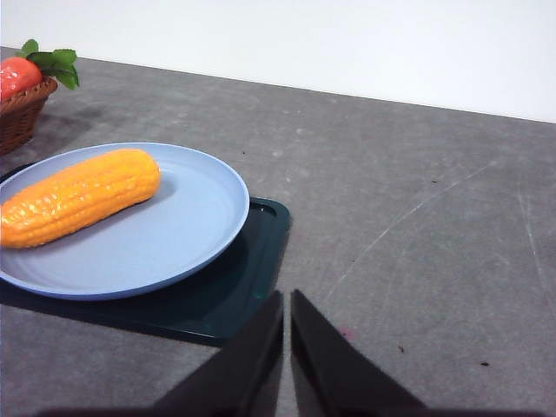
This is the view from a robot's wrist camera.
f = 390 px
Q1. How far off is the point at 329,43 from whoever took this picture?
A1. 64.4 cm

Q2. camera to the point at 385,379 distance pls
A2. 7.3 cm

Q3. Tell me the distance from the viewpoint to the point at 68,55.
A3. 42.0 cm

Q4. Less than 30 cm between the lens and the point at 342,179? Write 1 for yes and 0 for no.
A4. 0

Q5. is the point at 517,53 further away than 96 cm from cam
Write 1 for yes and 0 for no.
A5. 0

